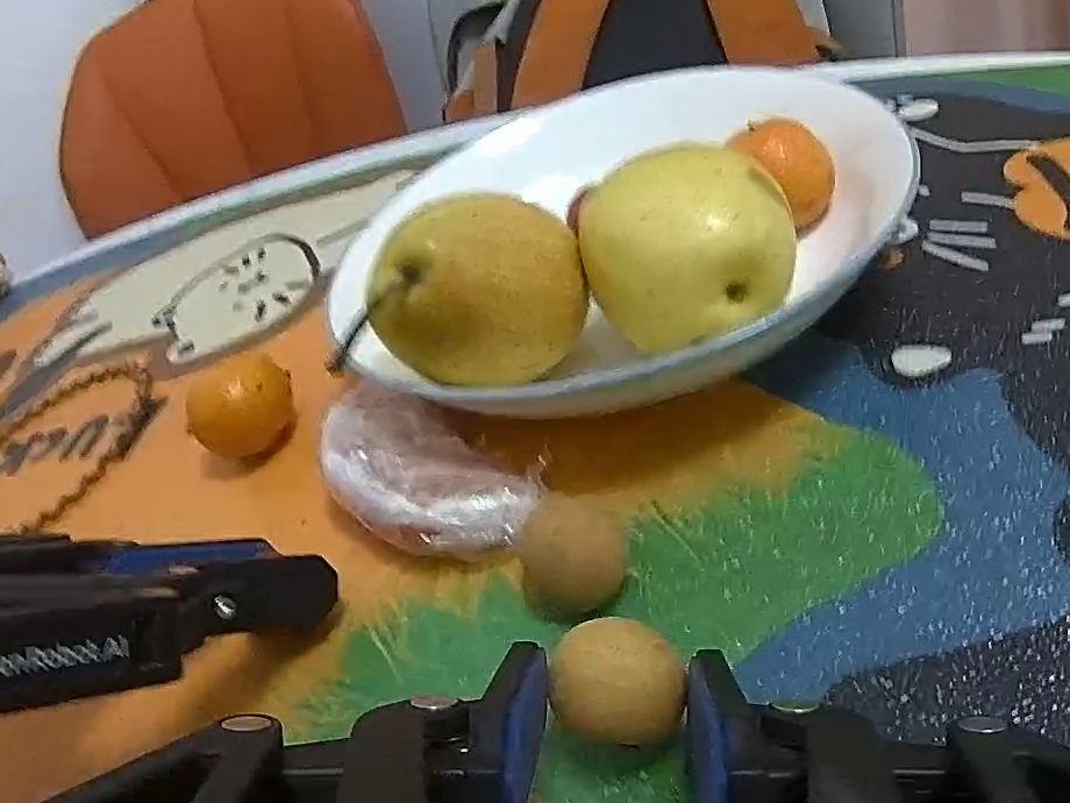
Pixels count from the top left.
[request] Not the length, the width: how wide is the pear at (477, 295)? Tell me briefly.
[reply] Probably around 2.4 inches.
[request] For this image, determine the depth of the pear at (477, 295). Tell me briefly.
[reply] Close to 8.7 inches.
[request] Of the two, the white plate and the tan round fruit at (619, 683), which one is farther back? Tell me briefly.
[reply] The white plate lies farther out.
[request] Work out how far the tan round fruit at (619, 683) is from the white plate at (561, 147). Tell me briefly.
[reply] approx 11.1 inches
